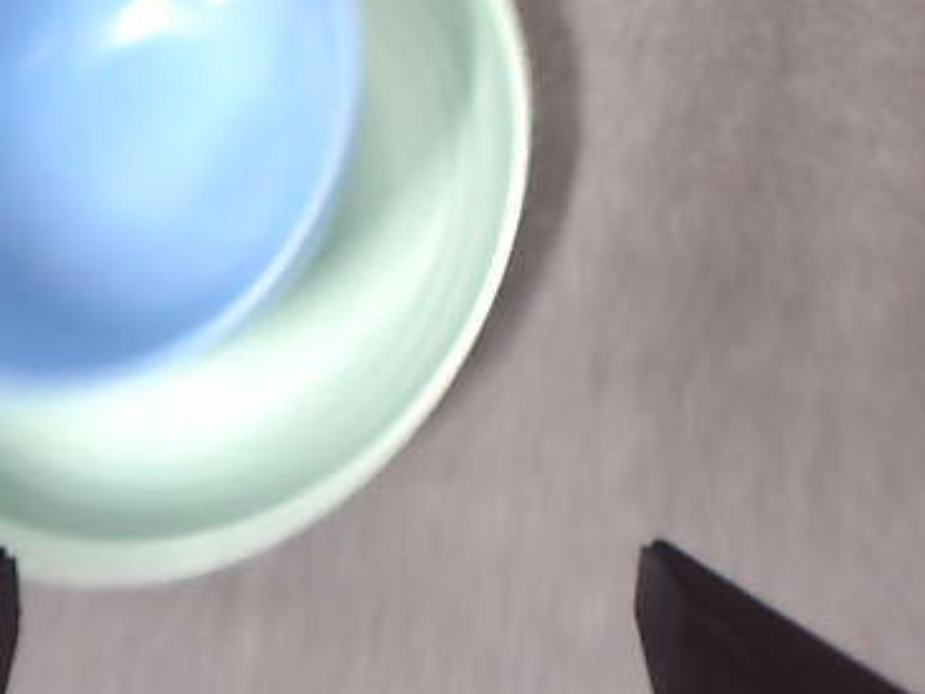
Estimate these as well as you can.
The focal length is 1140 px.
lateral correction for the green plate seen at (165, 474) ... left
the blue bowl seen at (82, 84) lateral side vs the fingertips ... left
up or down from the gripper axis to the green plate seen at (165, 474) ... down
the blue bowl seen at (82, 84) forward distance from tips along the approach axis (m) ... 0.225
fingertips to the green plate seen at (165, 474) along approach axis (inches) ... 6.1
